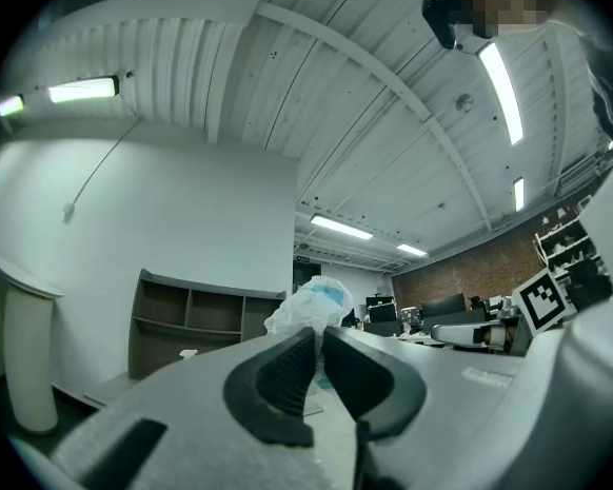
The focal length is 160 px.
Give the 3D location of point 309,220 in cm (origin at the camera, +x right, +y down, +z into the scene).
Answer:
(4.8, -45.1, 293.2)

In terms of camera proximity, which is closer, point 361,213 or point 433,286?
point 361,213

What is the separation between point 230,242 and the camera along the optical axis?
1.11 meters

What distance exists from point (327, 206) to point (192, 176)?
1984 millimetres

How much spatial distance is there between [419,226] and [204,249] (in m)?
3.86

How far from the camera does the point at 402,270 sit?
193.01 inches

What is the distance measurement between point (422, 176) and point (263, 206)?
7.524ft

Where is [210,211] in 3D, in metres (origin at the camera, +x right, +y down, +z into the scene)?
(-0.749, -0.269, 1.130)

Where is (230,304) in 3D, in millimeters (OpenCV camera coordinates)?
(-484, 368, 913)

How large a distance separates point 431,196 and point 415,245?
6.473ft

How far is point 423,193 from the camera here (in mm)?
2256

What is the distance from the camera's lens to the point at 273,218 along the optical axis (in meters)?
1.37

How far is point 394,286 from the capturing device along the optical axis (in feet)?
16.79

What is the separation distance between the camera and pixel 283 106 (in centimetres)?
130.6

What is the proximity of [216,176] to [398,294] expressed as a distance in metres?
5.86

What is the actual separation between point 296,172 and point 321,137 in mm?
489

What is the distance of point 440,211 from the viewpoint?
2609 mm

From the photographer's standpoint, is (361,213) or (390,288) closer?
(361,213)

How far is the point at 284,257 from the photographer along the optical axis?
1.27 meters

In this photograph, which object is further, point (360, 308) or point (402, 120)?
point (360, 308)

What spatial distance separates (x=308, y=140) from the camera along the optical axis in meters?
1.65

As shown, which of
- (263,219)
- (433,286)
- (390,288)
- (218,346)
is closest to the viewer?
(218,346)

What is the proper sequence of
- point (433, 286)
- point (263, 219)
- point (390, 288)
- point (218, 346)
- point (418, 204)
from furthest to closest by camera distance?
point (390, 288)
point (433, 286)
point (418, 204)
point (263, 219)
point (218, 346)
